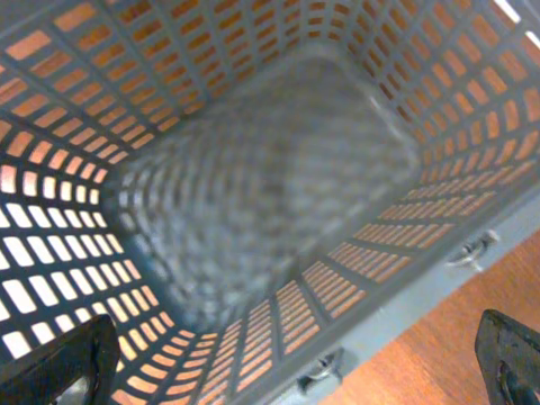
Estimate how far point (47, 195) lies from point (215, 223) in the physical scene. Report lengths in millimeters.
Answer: 172 millimeters
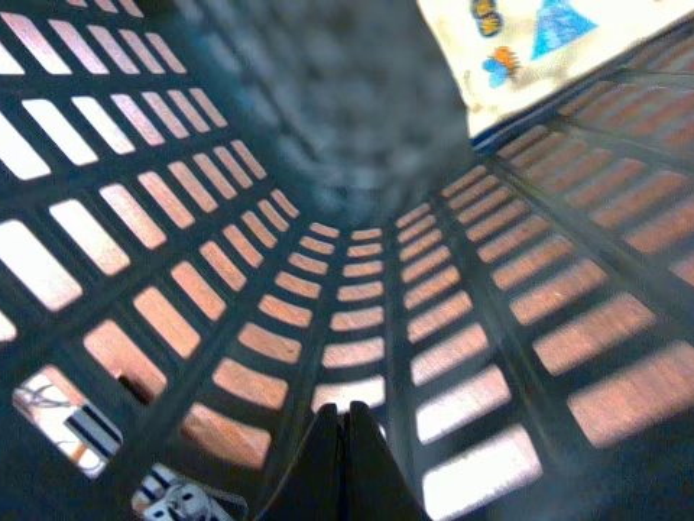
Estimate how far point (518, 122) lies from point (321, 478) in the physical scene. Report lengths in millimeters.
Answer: 267 millimeters
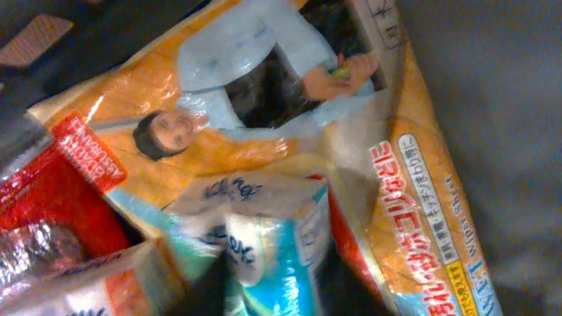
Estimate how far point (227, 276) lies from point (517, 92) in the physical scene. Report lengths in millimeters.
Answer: 127 millimeters
